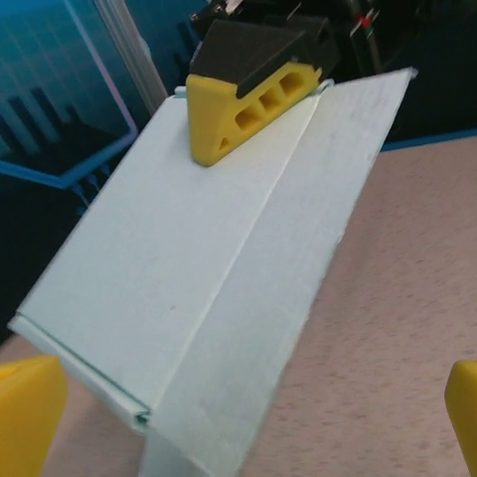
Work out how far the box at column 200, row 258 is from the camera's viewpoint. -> About 5.8 in.
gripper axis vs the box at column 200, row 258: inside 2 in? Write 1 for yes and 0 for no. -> 1
